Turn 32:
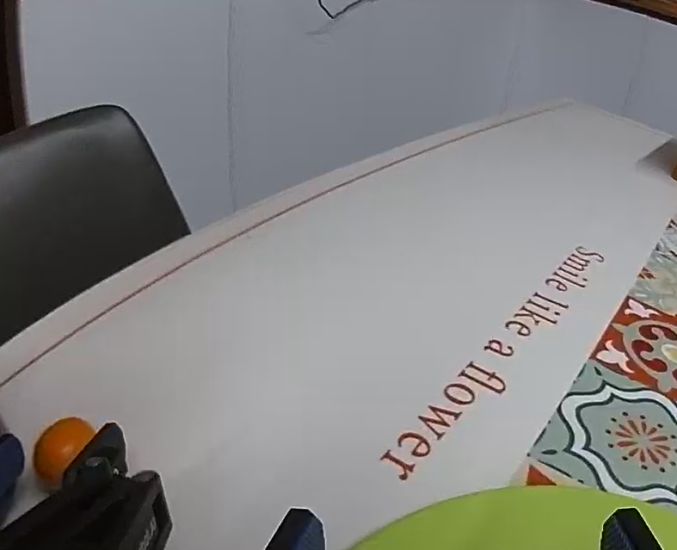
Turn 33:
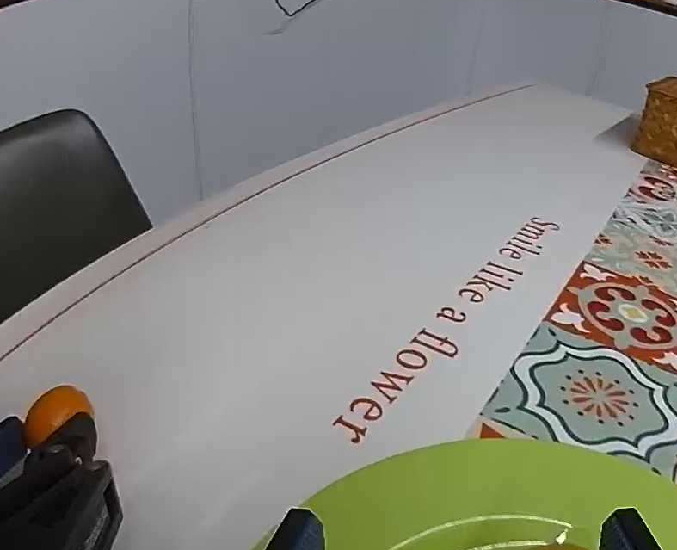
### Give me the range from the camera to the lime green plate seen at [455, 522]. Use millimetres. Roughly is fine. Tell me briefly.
I'd say 176 millimeters.

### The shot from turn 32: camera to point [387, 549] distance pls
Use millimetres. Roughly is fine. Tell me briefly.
Point [387, 549] sits about 170 millimeters away.

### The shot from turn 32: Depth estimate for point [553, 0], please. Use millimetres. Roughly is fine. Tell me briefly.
It's 1527 millimeters away.

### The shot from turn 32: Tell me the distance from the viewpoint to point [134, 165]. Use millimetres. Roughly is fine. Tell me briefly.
Depth: 413 millimeters.

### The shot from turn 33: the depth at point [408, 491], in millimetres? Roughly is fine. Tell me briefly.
It's 183 millimeters away.

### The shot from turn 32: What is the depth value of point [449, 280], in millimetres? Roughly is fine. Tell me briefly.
Looks like 355 millimeters.

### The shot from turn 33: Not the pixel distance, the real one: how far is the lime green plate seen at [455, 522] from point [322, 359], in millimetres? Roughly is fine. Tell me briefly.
Around 122 millimeters, point to point.

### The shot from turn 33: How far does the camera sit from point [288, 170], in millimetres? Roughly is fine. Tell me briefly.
It's 505 millimeters away.

